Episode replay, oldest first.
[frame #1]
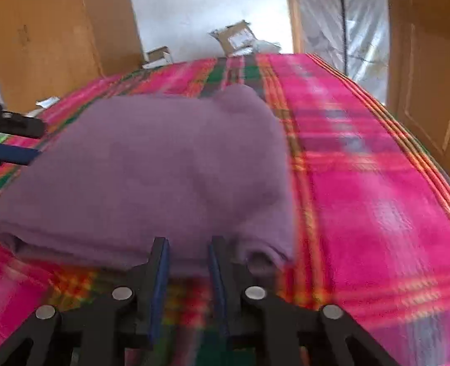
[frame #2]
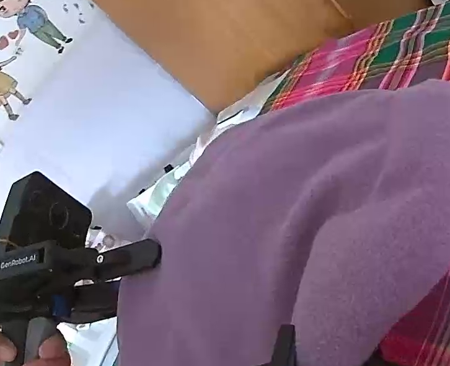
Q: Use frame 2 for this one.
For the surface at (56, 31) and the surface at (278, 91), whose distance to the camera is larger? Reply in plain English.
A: The surface at (56, 31) is further away.
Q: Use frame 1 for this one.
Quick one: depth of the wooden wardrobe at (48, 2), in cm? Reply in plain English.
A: Approximately 76.3cm.
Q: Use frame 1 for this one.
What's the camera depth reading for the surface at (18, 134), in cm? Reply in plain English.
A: Around 16.1cm.
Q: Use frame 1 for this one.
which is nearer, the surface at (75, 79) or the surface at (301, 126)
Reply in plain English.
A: Pretty sure it's the surface at (301, 126).
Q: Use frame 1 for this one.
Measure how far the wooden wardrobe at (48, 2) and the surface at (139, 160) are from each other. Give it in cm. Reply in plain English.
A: It comes to 128.3cm.
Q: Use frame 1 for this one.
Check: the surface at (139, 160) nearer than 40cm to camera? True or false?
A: true
